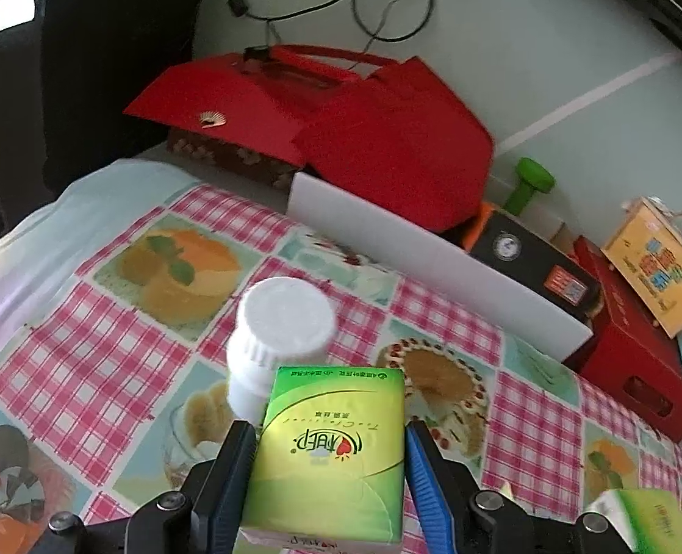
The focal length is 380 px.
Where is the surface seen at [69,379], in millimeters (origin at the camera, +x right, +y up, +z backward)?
(-193, -65, -207)

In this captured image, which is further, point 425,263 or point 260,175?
point 260,175

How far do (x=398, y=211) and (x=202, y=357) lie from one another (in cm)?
26.1

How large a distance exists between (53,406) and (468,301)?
420 millimetres

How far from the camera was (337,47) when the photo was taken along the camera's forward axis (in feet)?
1.914

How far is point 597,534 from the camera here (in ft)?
0.166

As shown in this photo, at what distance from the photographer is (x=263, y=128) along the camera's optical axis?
45.2cm

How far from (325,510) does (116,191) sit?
1.309 feet

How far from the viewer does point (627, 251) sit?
0.499 m

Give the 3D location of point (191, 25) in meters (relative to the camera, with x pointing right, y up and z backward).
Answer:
(-0.256, 0.467, -0.527)

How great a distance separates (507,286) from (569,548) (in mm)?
376

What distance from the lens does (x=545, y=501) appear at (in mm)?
247

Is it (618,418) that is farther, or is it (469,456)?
(618,418)

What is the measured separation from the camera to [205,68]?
20.18 inches

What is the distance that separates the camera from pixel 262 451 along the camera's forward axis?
0.318 ft

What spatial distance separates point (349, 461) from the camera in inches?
3.73

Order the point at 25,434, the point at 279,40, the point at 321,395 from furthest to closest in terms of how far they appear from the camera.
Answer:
the point at 279,40, the point at 25,434, the point at 321,395

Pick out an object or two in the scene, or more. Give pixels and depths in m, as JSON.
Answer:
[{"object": "white bottle", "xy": [282, 337], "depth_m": 0.175}, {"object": "green tissue pack", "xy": [333, 453], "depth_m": 0.097}, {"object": "checked tablecloth", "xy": [83, 355], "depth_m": 0.225}]
